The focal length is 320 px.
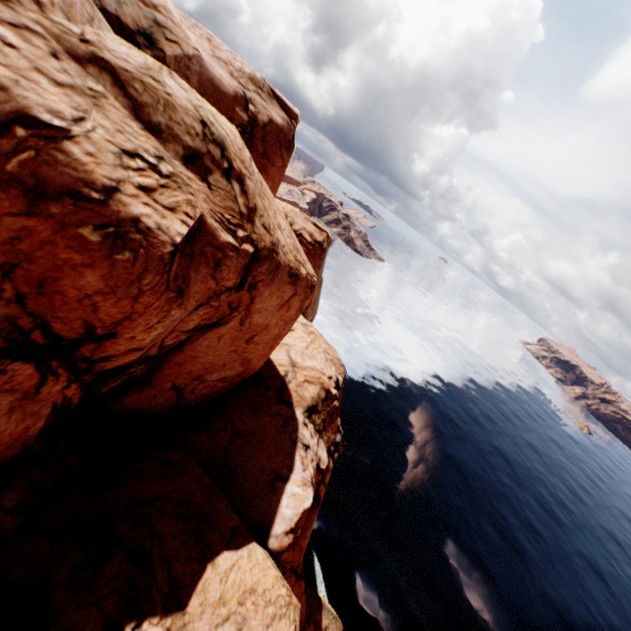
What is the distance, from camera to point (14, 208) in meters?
5.61

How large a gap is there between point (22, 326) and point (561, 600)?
6488 centimetres

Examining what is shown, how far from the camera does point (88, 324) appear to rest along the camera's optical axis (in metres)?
7.18

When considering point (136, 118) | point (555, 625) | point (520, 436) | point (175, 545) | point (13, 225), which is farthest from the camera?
point (520, 436)

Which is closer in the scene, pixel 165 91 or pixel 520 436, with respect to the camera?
pixel 165 91

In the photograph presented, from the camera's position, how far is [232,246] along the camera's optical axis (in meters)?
10.3

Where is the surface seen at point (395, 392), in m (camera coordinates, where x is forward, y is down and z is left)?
(60.19, 14.76, -15.33)

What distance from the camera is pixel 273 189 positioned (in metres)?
20.8

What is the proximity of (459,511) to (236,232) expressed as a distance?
50854 millimetres

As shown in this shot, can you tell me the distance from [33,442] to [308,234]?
105ft

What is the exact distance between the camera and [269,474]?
641 inches

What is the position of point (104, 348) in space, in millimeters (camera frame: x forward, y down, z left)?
(8000, 837, 5363)

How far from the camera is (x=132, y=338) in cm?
806

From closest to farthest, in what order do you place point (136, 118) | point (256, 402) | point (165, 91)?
1. point (136, 118)
2. point (165, 91)
3. point (256, 402)

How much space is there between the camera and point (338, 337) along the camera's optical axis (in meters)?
64.3

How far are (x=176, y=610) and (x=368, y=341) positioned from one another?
211 feet

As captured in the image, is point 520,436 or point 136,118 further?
point 520,436

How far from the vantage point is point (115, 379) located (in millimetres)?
9336

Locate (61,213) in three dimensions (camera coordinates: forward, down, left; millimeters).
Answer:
(6070, -1963, 4885)

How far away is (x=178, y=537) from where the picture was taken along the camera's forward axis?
10.0 m

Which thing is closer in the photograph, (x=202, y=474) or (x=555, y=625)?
(x=202, y=474)

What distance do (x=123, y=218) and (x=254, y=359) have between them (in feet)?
37.1

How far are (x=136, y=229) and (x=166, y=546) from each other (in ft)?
30.2
